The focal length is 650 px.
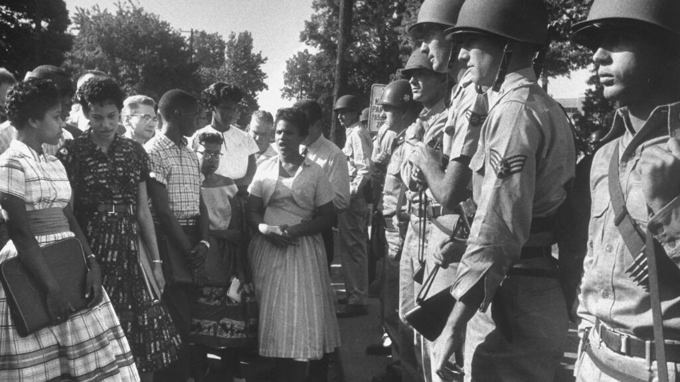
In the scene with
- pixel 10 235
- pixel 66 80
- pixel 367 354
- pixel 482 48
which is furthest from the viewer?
pixel 367 354

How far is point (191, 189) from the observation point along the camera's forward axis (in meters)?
4.82

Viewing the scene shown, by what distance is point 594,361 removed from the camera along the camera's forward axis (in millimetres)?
2111

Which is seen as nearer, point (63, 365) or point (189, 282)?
point (63, 365)

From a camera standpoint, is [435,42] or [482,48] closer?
[482,48]

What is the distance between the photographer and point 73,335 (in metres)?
3.48

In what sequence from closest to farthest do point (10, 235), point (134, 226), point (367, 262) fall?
point (10, 235)
point (134, 226)
point (367, 262)

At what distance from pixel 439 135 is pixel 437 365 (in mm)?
1574

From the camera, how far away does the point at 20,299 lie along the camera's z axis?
3285 mm

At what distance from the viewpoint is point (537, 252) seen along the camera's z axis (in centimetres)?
256

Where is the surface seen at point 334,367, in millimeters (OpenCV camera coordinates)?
(-50, 1570, 5777)

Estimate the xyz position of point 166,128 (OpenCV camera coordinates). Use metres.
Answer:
(-1.31, -0.47, 4.90)

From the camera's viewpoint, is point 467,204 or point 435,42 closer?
point 467,204

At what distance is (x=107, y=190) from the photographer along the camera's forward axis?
13.3ft

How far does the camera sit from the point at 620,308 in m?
1.95

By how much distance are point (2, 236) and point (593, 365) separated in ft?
11.8

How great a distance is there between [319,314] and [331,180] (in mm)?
1476

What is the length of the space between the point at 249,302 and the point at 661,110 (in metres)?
3.72

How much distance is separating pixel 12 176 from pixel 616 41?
9.67 feet

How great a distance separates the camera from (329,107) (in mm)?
47844

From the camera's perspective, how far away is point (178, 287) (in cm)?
482

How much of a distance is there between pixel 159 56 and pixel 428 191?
59.0 metres

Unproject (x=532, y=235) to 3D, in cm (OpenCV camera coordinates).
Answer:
(75, 17, 254)
